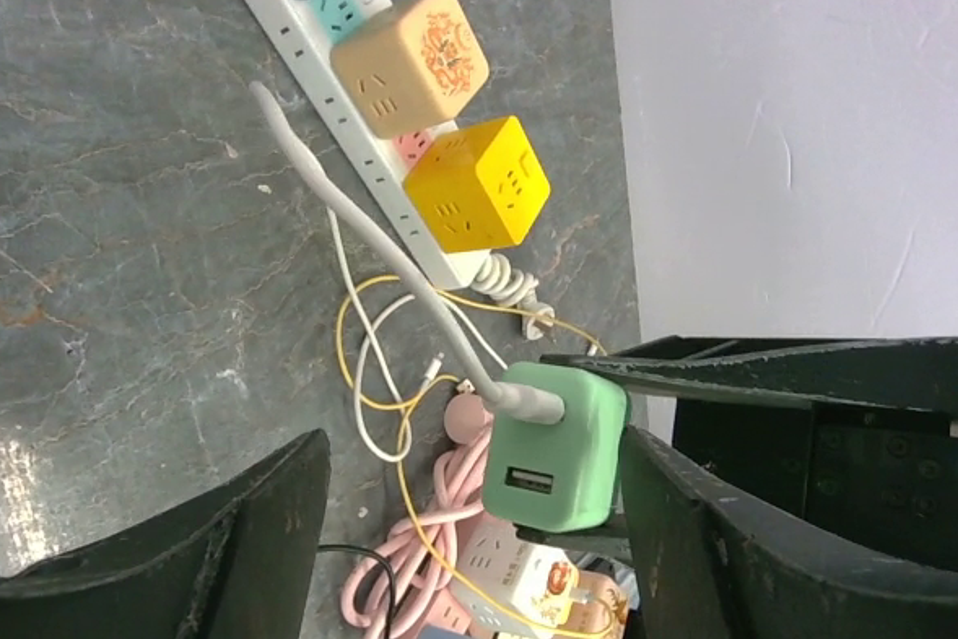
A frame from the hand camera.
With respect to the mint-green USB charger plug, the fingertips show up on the left side of the frame.
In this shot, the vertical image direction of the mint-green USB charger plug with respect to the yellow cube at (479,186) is down.
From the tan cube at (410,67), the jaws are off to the right as seen in the photo.
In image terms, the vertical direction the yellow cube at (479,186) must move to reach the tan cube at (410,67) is up.
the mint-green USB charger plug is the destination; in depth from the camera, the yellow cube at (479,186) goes closer
